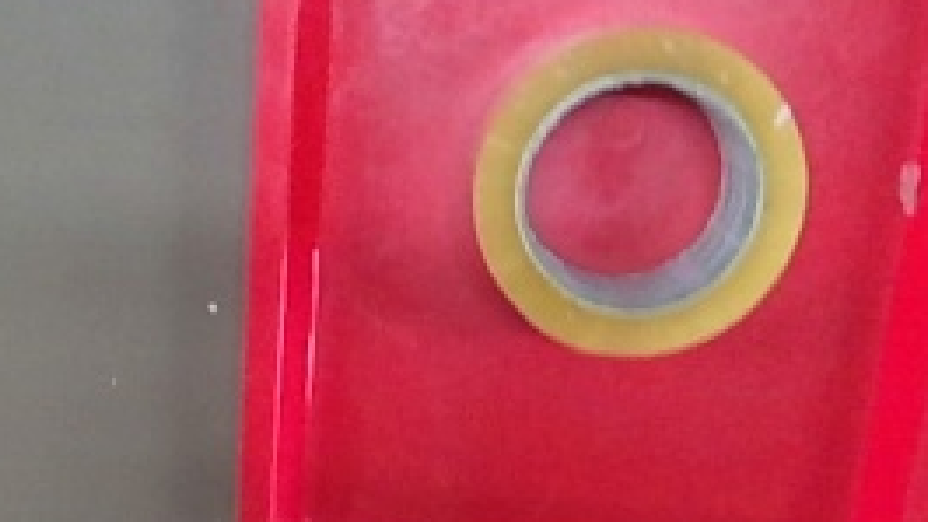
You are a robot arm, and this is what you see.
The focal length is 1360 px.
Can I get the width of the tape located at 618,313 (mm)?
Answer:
111 mm.
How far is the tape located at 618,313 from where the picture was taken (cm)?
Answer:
46.8 cm.
